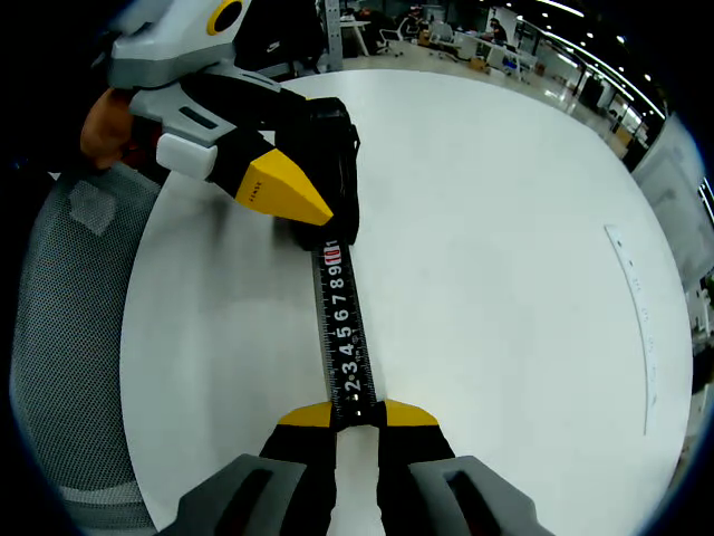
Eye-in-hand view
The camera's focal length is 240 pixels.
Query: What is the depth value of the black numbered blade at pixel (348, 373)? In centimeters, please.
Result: It's about 11.2 cm away.
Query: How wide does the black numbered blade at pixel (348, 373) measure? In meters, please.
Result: Looks like 0.023 m.
